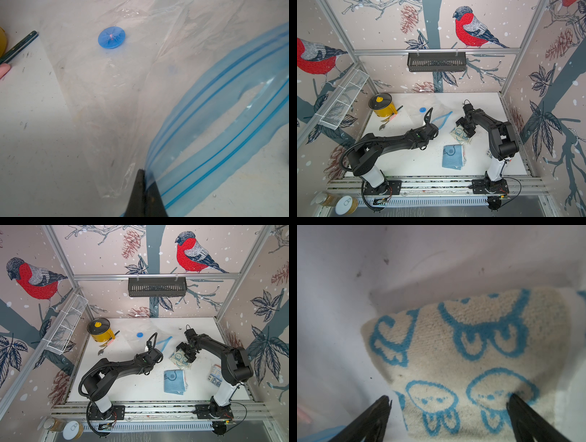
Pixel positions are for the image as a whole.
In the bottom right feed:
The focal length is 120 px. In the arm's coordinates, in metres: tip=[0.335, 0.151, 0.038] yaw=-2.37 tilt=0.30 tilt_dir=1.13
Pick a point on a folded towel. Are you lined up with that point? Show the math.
Folded towel: pixel (464, 337)
Going straight down, the gripper lands at: (451, 395)
Offset right in the image ≈ 0.005 m
Offset up in the image ≈ 0.050 m
Image right, in the arm's axes = (cos(yaw), sin(yaw)) = (cos(-2.37), sin(-2.37)) = (-0.717, -0.697)
Image up, in the arm's axes = (-sin(yaw), cos(yaw)) = (0.697, -0.717)
Move = offset right · image right + offset up · image up = 0.005 · (-0.717, -0.697) + 0.050 · (0.697, -0.717) = (0.031, -0.039) m
New position = tip + move = (0.335, 0.151) + (0.031, -0.039) = (0.366, 0.112) m
Distance to move = √(0.031² + (-0.039)²) = 0.050 m
Lined up (within 0.02 m)? 0.050 ≥ 0.02, so no
